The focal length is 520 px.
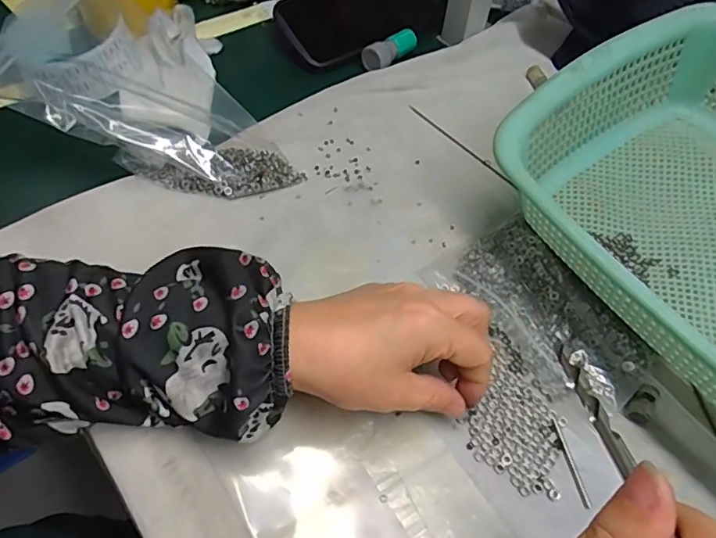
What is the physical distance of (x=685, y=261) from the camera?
13.82 inches

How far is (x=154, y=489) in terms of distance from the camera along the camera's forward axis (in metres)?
0.266

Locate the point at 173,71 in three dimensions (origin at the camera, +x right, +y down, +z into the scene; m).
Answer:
(-0.164, -0.175, 0.461)

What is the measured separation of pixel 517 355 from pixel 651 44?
234 mm

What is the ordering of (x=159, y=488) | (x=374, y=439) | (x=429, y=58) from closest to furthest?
(x=159, y=488), (x=374, y=439), (x=429, y=58)

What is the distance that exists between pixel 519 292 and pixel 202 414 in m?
0.215

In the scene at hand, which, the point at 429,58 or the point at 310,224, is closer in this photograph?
the point at 310,224

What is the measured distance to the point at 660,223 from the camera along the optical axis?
0.369 metres

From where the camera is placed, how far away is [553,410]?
308 millimetres

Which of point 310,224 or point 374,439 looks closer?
point 374,439

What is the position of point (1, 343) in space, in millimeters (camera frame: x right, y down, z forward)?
(-163, 34, 238)

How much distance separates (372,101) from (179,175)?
184 millimetres

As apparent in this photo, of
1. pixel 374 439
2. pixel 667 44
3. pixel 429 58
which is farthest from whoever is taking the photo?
pixel 429 58

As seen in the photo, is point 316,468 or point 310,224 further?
point 310,224

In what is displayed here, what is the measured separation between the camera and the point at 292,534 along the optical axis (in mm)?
261

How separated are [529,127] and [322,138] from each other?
6.70 inches

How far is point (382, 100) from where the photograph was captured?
468 mm

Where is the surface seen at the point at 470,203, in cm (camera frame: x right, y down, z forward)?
(8.6, -5.0, 39.7)

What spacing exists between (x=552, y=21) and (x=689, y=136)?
238 millimetres

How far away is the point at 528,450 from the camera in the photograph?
0.293 metres

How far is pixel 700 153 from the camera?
389mm

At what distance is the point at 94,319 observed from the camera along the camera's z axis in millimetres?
245

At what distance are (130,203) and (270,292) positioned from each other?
0.176m
